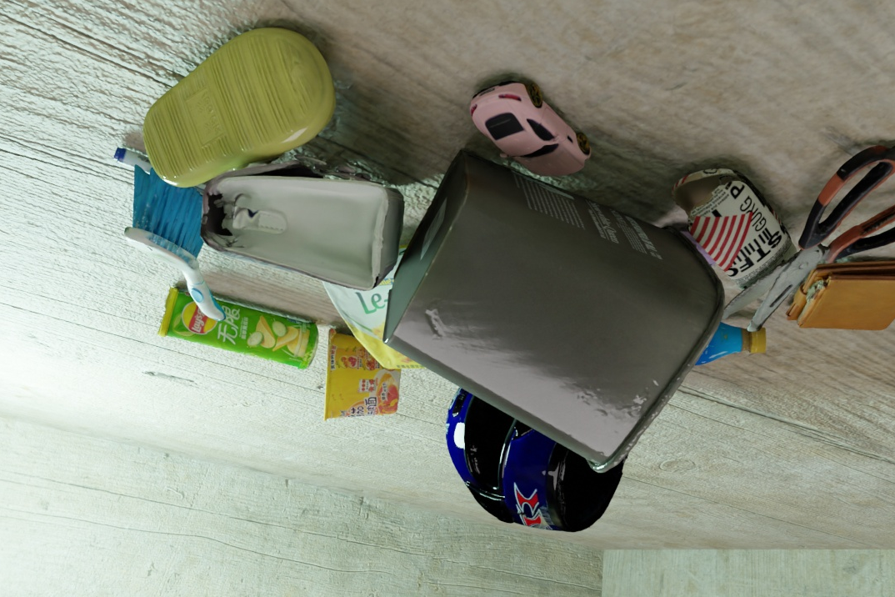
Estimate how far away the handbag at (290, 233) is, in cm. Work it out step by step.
Edge pixels: (204, 190), (398, 246)
Physical size across the view ≈ 17.4 cm
Size in the image = √((398 − 204)² + (246 − 190)²) = 202 px
Focal length ≈ 760 px
Distance from the camera = focal length × physical size / size in the image = 760 × 17.4 / 202 = 65.5 cm
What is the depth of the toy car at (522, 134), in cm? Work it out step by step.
Edge pixels: (487, 87), (571, 174)
Physical size across the view ≈ 9.6 cm
Size in the image = √((571 − 487)² + (174 − 87)²) = 121 px
Distance from the camera = focal length × physical size / size in the image = 760 × 9.6 / 121 = 60.3 cm
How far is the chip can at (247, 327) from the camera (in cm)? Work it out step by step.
Edge pixels: (164, 310), (317, 347)
Physical size across the view ≈ 22.6 cm
Size in the image = √((317 − 164)² + (347 − 310)²) = 157 px
Distance from the camera = focal length × physical size / size in the image = 760 × 22.6 / 157 = 109.4 cm
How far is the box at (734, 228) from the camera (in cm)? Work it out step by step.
Edge pixels: (689, 173), (768, 272)
Physical size across the view ≈ 11.3 cm
Size in the image = √((768 − 689)² + (272 − 173)²) = 127 px
Distance from the camera = focal length × physical size / size in the image = 760 × 11.3 / 127 = 67.6 cm
